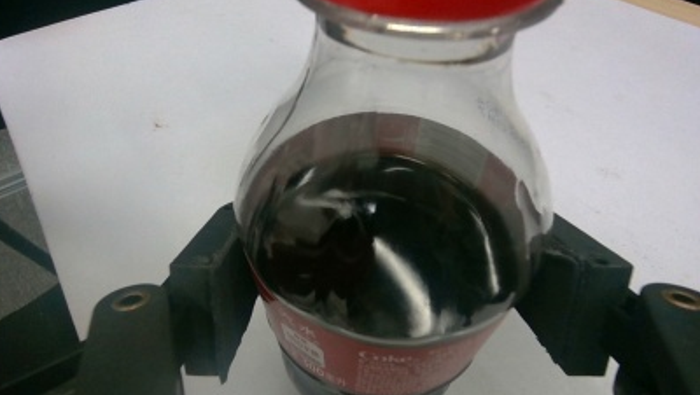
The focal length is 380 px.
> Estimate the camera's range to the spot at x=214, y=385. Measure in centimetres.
15.9 centimetres
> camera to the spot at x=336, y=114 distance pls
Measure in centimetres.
6.5 centimetres
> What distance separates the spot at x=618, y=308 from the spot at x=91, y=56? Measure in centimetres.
38.2 centimetres
